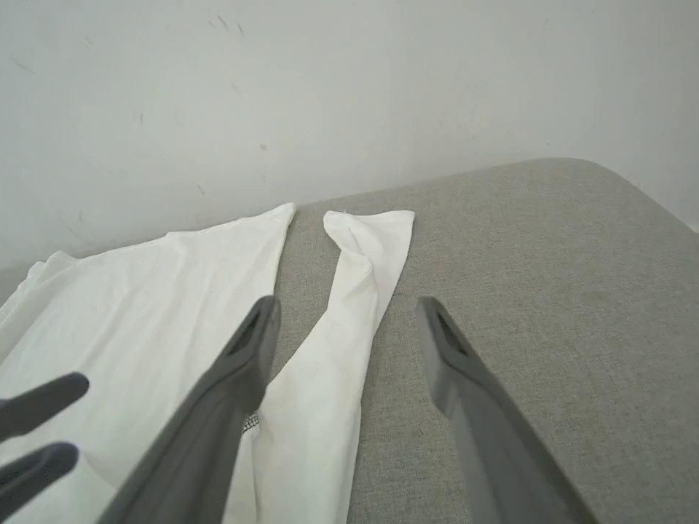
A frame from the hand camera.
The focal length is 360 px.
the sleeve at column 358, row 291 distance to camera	28.1 cm
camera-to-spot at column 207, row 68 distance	47.0 cm
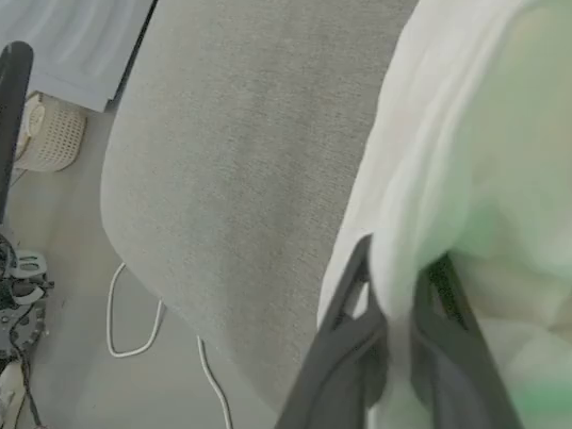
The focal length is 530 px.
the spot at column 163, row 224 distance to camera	39.2 cm
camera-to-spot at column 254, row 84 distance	33.6 cm
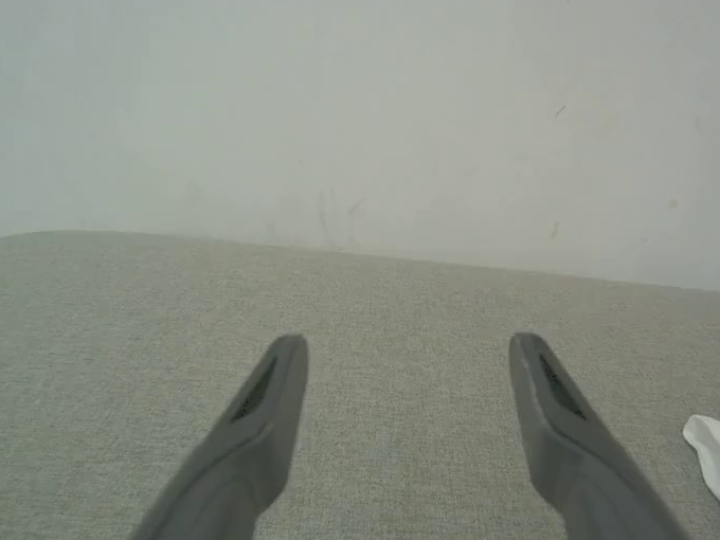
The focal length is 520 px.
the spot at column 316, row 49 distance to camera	51.8 cm
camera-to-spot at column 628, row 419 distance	26.7 cm
